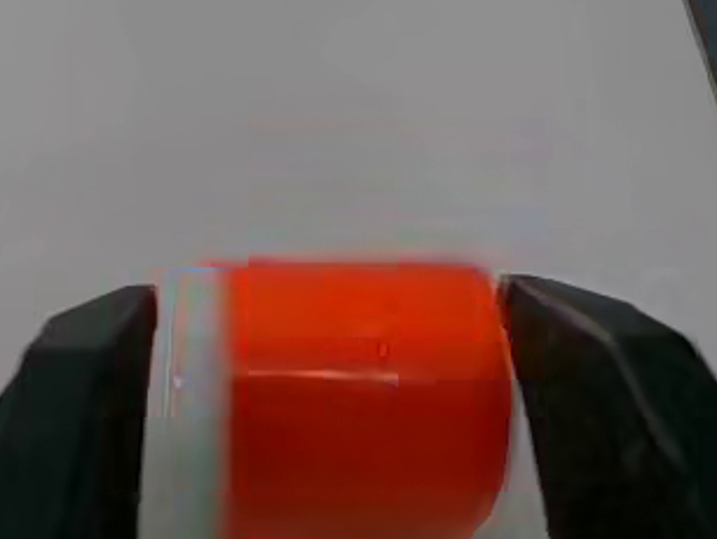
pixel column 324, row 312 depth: 0.107 m
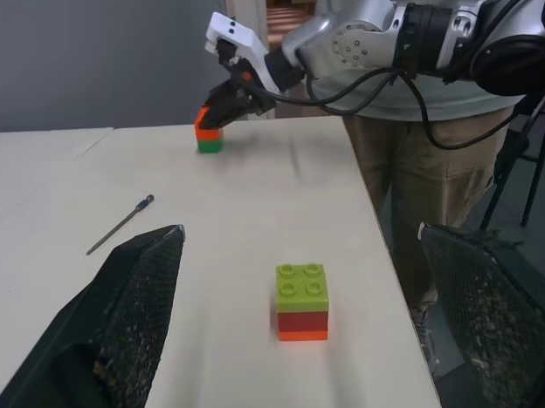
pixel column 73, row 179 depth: 0.459 m
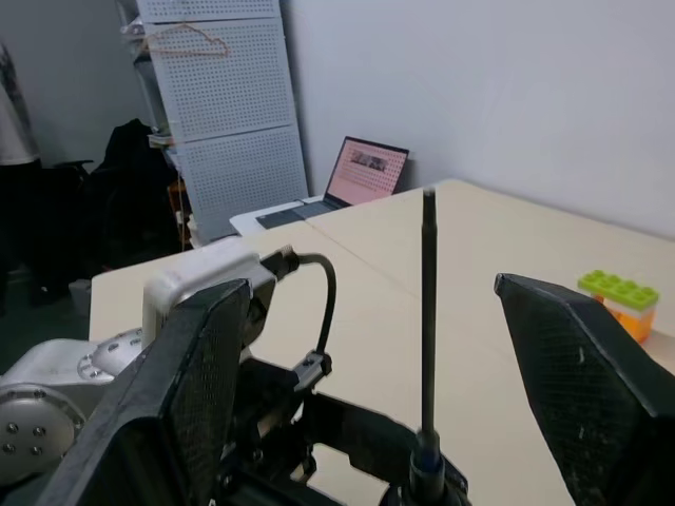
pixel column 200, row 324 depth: 0.074 m
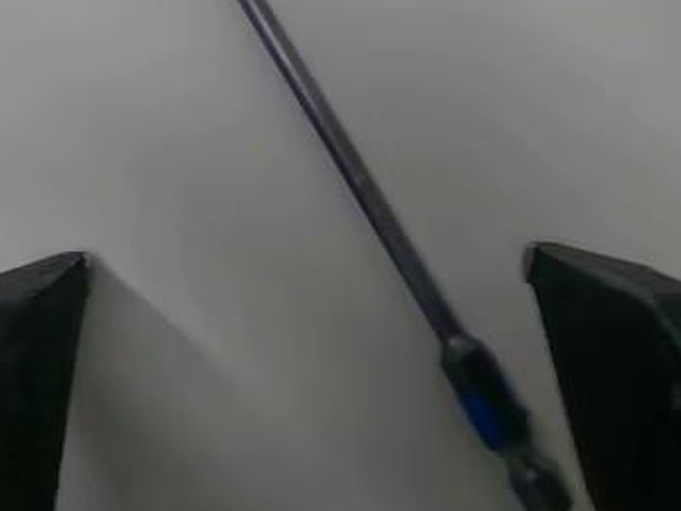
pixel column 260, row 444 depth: 0.111 m
